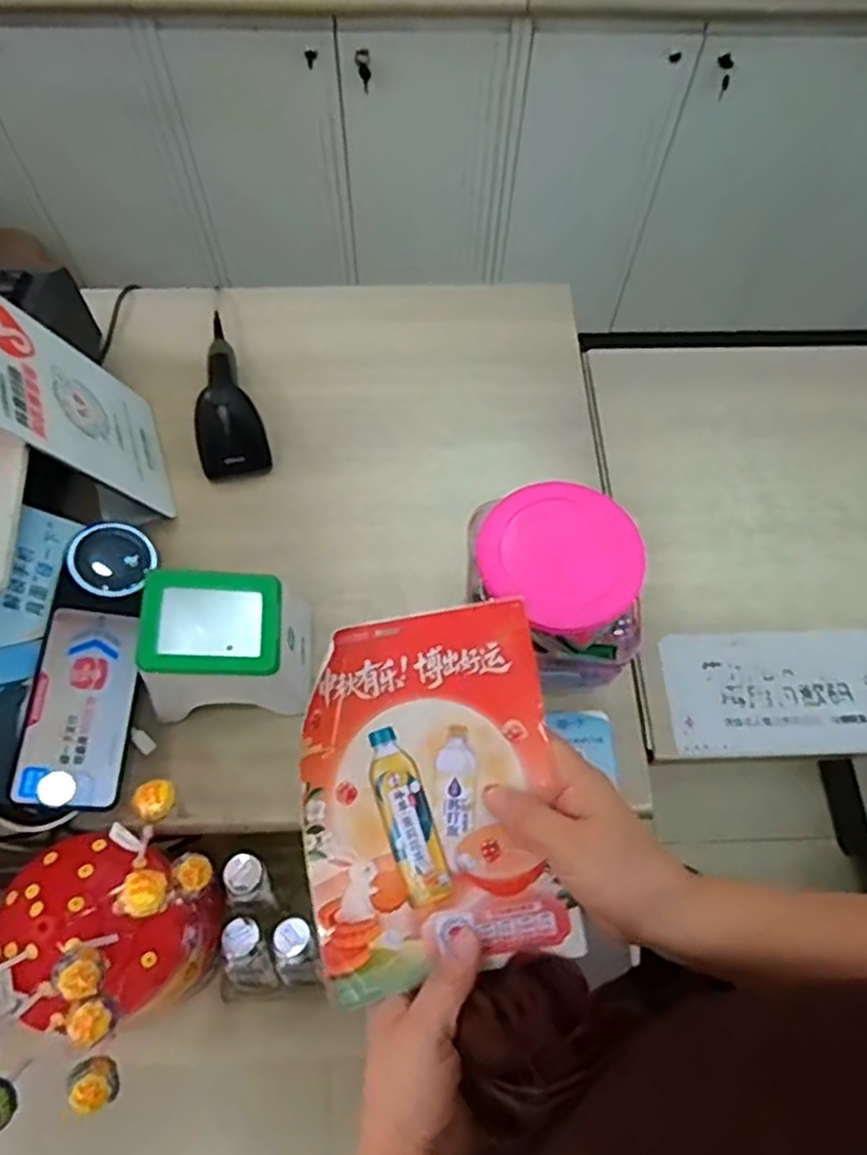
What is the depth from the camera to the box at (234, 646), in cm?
59.4
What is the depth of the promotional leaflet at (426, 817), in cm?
42.8
